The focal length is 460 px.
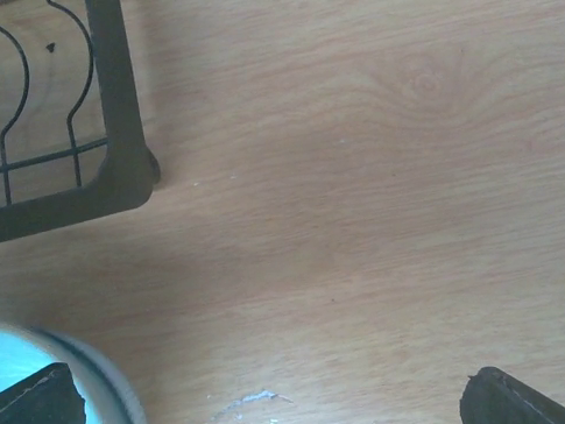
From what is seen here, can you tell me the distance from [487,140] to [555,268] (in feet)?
0.227

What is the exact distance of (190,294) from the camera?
0.227m

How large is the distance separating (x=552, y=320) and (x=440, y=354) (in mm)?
54

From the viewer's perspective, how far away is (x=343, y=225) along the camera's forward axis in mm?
228

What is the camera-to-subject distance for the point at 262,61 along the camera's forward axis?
0.799 ft

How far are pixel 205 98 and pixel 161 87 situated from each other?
0.082ft

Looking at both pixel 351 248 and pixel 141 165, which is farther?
pixel 351 248

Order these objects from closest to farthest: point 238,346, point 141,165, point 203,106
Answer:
point 141,165 < point 238,346 < point 203,106

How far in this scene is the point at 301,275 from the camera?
225 mm

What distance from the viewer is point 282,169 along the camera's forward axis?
9.21 inches

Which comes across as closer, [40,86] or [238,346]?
[238,346]

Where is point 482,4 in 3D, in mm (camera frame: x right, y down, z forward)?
(103, -107, 241)

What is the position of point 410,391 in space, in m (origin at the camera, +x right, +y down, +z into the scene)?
(0.060, 0.085, 0.213)

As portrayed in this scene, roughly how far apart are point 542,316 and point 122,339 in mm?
203

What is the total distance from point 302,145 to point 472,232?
94 mm

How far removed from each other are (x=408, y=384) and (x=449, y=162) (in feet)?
0.359

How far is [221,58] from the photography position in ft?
0.805

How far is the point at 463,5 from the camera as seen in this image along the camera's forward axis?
24.1 cm

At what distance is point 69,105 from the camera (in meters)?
0.247

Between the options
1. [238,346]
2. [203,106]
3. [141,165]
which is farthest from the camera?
[203,106]

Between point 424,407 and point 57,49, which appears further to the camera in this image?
point 57,49

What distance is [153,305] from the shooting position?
0.745 feet

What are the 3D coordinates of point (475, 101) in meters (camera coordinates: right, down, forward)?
(0.097, -0.055, 0.233)
